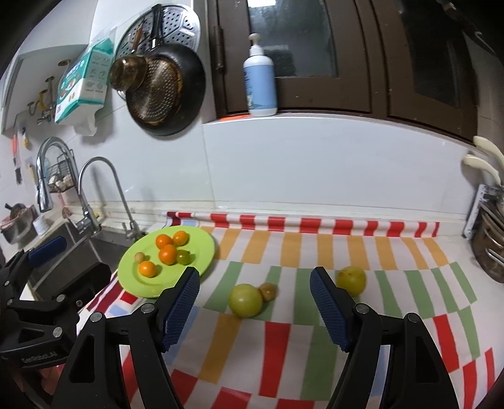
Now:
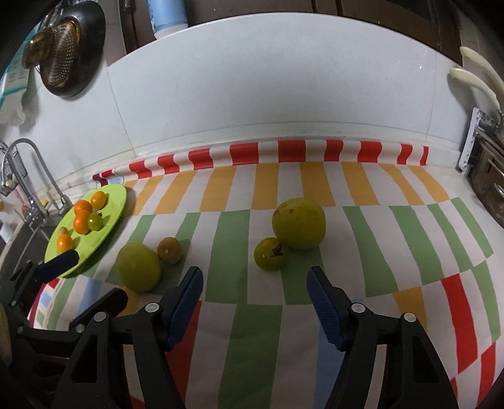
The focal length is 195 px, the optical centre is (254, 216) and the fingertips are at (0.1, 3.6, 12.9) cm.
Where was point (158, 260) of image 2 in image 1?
[261, 297]
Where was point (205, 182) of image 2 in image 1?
[280, 243]
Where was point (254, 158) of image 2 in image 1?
[316, 229]
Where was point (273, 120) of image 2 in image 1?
[333, 203]
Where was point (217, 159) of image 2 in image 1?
[288, 226]
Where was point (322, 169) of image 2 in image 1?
[362, 242]
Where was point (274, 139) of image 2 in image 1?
[332, 217]
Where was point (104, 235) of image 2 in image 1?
[200, 271]
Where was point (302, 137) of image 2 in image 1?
[351, 218]
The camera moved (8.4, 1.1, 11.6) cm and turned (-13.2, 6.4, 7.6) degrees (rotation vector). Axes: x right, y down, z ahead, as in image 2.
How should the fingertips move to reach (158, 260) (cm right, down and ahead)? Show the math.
In image 1: (261, 297)
Lens distortion: too large to triangulate
Estimated depth ≈ 16.7 cm
Right of the camera ≈ -9.3 cm
Down from the camera ≈ 4.3 cm
Offset = (right, down, depth) − fingertips = (-9.3, 4.3, 16.7) − (0.1, 3.6, 12.9) = (-9.4, 0.7, 3.8) cm
Is that point where the fingertips would close? no
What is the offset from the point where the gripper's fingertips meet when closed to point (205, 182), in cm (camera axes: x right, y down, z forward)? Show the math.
In image 1: (280, 243)
Lens distortion: small
With the camera's turn undone = (280, 243) rotated by (13.2, -6.4, -7.6) degrees = (258, 196)
Parallax in x = 258 − 205 = 53 px
Pixels from centre = 258 − 254 = 4 px
Depth = (focal length × move right − pixels from centre × move ahead) / parallax = (195 × 8.4 − 4 × 11.6) / 53 = (1638 − 46.4) / 53 = 1591.6 / 53 = 30.0 cm
Right of the camera ≈ -7.9 cm
Down from the camera ≈ -5.4 cm
Offset = (right, down, depth) − fingertips = (-7.9, -5.4, 30.0) − (0.1, 3.6, 12.9) = (-8.0, -9.0, 17.1) cm
Is that point where the fingertips would close? no
